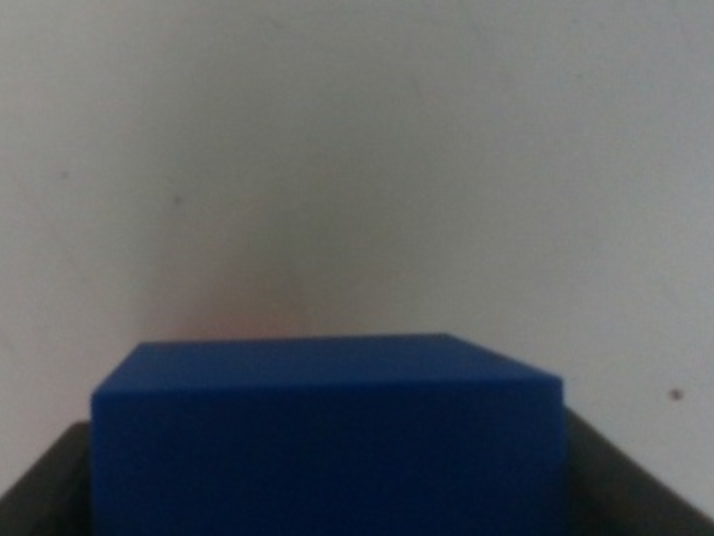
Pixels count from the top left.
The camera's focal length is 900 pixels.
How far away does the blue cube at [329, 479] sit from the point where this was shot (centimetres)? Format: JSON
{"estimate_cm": 10.1}
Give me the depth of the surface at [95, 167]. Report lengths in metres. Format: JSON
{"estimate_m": 0.223}
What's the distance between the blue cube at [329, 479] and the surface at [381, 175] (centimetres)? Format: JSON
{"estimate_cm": 14.2}
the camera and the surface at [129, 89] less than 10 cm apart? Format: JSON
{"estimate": false}
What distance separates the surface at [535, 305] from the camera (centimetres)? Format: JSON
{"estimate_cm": 24.2}
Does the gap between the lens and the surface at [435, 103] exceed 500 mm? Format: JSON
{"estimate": false}
